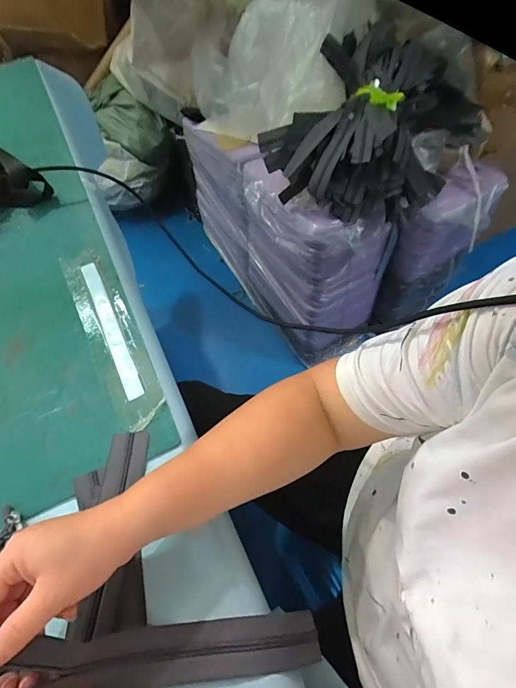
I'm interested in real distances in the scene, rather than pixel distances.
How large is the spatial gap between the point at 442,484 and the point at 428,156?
2.848 ft

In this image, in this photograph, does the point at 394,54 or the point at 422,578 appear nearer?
the point at 422,578

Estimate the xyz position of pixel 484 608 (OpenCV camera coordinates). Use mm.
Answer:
(144, 168, 237)

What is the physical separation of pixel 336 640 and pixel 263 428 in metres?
0.343

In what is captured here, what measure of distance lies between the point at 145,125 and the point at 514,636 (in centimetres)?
146.6

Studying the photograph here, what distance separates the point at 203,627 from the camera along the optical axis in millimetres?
317

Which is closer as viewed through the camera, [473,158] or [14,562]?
[14,562]

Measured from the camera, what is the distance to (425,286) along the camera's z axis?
1.086 metres

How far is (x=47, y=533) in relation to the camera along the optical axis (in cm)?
27.1

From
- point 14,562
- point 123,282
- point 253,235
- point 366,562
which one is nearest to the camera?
point 14,562

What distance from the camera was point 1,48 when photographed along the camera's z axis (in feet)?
3.955

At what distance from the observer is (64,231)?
0.532 m

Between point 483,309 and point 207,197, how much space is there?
122.1 cm

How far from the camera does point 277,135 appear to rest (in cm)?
82.5

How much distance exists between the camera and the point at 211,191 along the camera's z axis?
1265 millimetres

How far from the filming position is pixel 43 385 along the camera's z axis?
0.429 meters

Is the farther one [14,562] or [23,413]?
[23,413]

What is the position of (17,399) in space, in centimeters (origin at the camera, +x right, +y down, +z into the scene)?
(-27.3, 6.3, 42.3)

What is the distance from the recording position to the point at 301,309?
3.551ft

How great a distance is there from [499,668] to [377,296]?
3.235 feet

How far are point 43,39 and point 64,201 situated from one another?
105.5 cm

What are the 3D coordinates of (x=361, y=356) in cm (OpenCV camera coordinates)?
(9.2, 1.2, 33.3)

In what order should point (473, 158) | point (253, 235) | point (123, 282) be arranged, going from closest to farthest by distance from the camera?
point (123, 282) < point (473, 158) < point (253, 235)
